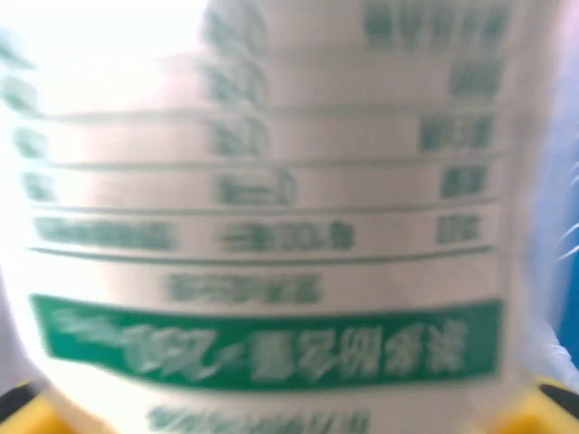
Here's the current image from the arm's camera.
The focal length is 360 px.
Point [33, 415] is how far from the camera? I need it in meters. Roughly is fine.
0.05 m
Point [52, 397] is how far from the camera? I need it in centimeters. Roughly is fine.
6 cm
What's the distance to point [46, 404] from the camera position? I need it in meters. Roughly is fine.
0.06 m
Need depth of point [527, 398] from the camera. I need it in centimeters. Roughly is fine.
6 cm
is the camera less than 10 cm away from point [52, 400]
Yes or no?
yes
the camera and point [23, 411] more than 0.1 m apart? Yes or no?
no
